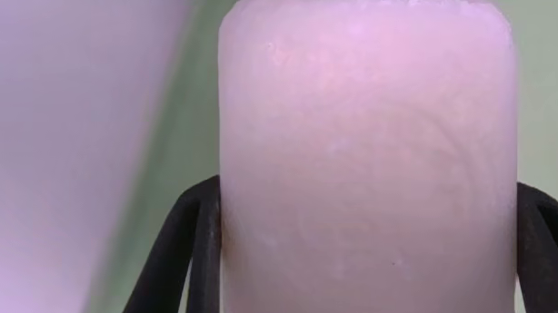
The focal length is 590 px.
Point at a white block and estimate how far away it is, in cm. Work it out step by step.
Position in the image: (370, 72)
Edges: (223, 202), (514, 202)
Apparent size = 514 - 223 = 291 px
Physical size ≈ 6.2 cm
Depth = focal length · physical size / apparent size = 590 · 6.2 / 291 = 12.6 cm
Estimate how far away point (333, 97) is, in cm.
12.1
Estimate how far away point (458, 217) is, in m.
0.123
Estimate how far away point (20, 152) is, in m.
0.221
